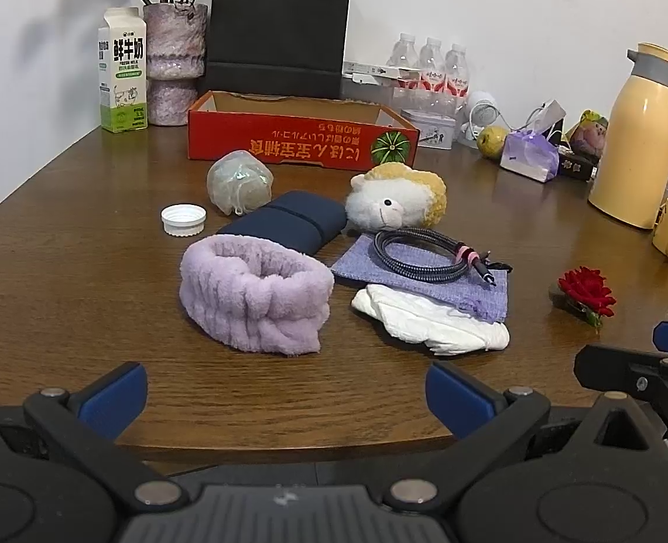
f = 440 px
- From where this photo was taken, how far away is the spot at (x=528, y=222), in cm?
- 55.3 cm
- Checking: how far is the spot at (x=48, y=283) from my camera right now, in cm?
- 28.9 cm
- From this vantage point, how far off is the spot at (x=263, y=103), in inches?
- 30.4 in
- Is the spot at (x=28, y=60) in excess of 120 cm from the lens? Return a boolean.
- false
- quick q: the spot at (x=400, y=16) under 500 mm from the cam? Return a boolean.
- false
